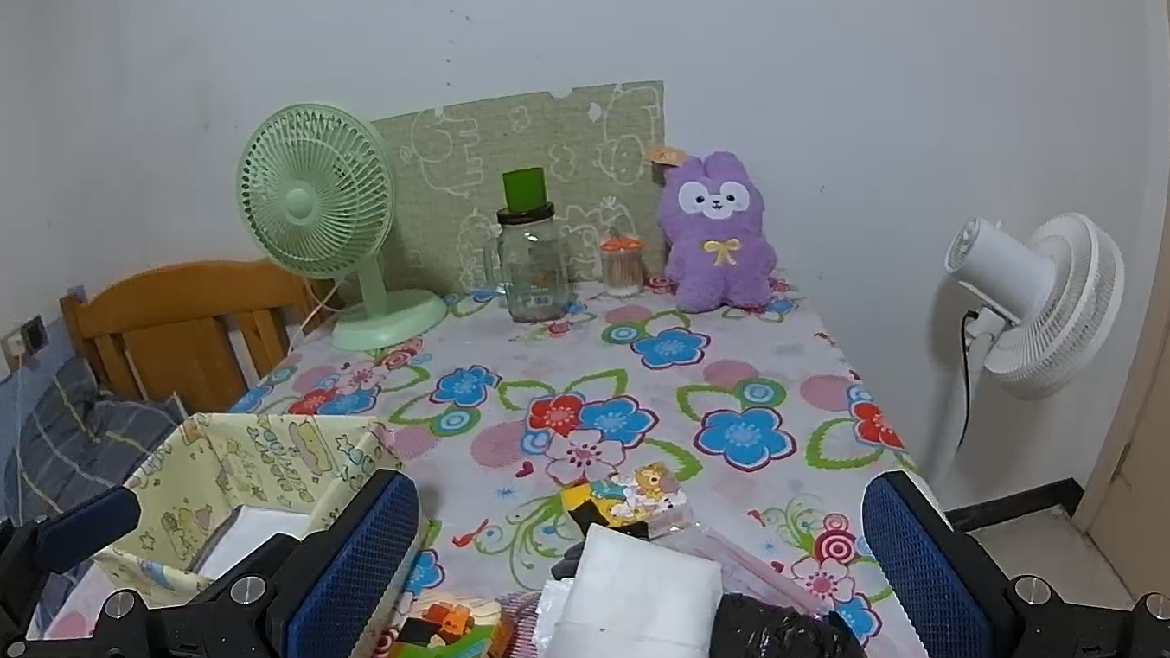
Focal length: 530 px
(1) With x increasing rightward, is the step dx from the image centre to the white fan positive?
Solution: yes
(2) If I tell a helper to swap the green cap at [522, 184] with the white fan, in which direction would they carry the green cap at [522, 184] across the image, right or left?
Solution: right
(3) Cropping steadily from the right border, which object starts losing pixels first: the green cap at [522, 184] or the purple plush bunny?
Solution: the purple plush bunny
